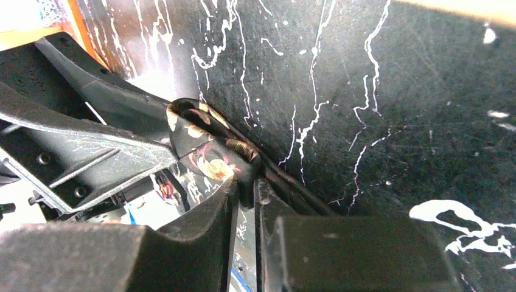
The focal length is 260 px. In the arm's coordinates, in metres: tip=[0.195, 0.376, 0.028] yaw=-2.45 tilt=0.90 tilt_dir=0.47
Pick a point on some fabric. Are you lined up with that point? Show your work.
Fabric: pixel (217, 153)
Going straight down, the gripper lands at: (263, 168)
Offset right in the image ≈ -0.015 m
Offset up in the image ≈ 0.014 m
Image right, in the arm's axes = (cos(yaw), sin(yaw)) = (cos(-2.45), sin(-2.45)) = (-0.770, -0.638)
Image up, in the arm's axes = (-sin(yaw), cos(yaw)) = (0.638, -0.770)
Move = offset right * image right + offset up * image up = -0.015 * (-0.770, -0.638) + 0.014 * (0.638, -0.770) = (0.020, -0.001) m
Goal = tip + move = (0.195, 0.376) + (0.020, -0.001) = (0.215, 0.375) m
Length of the move = sqrt(0.020^2 + (-0.001)^2) = 0.02002 m
Lined up (within 0.02 m)? 0.02002 >= 0.02, so no
